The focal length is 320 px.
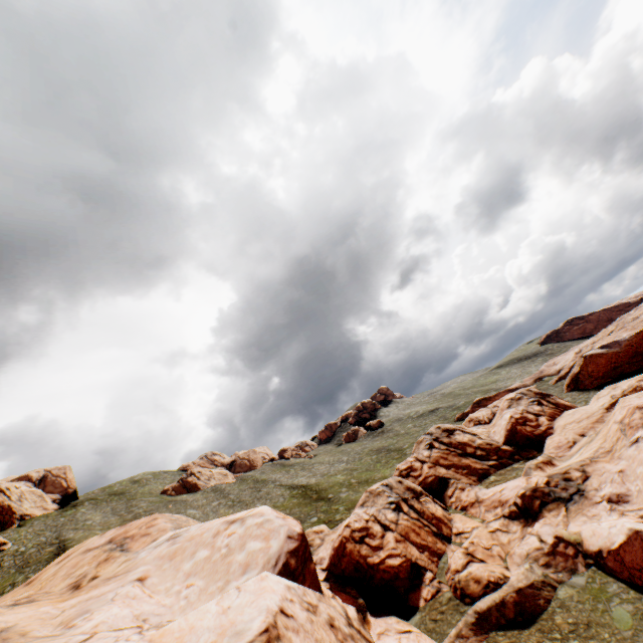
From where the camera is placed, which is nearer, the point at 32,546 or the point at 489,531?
the point at 489,531

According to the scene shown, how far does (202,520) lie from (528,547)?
55827 millimetres

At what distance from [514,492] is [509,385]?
179 feet

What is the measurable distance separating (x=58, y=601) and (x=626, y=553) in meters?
31.9

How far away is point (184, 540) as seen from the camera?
1614 cm

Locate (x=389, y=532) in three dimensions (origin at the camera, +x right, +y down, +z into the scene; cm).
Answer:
(657, 2047, 3112)

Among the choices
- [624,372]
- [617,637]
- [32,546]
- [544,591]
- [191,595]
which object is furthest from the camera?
[32,546]

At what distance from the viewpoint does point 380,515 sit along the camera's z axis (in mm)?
32969

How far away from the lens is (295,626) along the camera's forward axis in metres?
8.09

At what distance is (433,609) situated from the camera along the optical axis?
25.1 metres

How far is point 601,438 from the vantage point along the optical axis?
32469 mm

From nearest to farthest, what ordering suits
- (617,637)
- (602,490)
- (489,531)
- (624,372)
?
(617,637) < (602,490) < (489,531) < (624,372)

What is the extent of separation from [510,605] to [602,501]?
11.6m

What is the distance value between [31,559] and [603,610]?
81325 millimetres

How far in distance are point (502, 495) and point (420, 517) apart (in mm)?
8815

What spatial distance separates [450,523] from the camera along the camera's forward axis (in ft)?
112

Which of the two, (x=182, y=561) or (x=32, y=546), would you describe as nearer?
(x=182, y=561)

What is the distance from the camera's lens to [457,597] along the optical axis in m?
25.2

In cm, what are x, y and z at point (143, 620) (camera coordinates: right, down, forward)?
(-622, 1043, 1122)

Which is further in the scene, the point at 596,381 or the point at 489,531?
the point at 596,381

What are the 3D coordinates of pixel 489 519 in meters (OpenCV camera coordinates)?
(16.70, 19.69, 31.91)

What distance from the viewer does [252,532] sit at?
14.7 metres

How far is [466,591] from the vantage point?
2484 centimetres
